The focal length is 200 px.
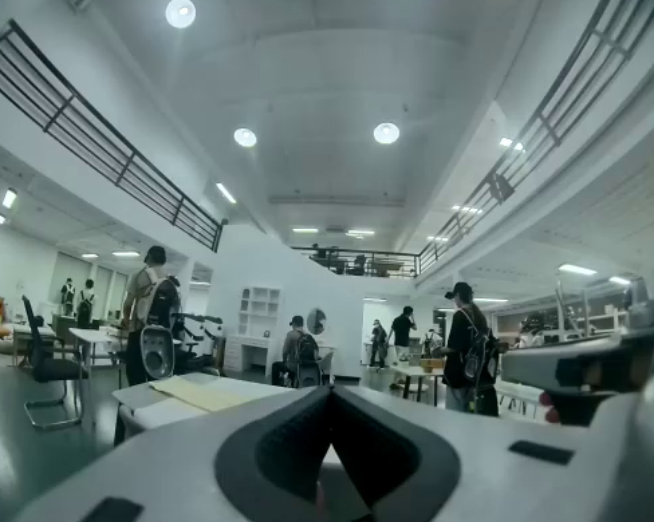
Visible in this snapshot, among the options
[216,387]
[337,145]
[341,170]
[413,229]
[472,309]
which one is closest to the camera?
[216,387]

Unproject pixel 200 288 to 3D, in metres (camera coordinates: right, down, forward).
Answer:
(-4.412, 0.873, 6.339)

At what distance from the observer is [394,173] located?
579.8cm

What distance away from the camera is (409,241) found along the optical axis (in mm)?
8183

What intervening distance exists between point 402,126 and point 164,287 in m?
5.387

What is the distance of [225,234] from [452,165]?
19.630ft

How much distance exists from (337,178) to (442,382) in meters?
6.292

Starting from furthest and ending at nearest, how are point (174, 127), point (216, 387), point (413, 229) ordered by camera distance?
1. point (413, 229)
2. point (174, 127)
3. point (216, 387)

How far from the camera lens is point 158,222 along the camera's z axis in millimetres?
3385

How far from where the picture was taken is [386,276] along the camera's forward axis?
6.363 metres

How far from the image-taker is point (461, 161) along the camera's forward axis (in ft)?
13.669

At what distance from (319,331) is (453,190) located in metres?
5.293

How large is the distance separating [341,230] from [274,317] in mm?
5871

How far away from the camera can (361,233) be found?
9217 mm

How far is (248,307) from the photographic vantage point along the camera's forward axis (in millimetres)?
4405

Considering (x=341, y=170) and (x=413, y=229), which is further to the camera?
(x=413, y=229)

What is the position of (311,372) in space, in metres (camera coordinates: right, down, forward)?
(-0.208, 1.479, 2.425)

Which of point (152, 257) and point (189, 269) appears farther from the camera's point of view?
point (189, 269)

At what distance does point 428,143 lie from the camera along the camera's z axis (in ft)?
14.847

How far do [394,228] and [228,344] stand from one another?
7.828m

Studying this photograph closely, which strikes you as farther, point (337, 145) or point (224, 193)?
point (224, 193)

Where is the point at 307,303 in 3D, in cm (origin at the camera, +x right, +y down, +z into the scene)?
(-44.1, 95.2, 447.9)

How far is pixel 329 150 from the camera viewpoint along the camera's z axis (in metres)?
5.342
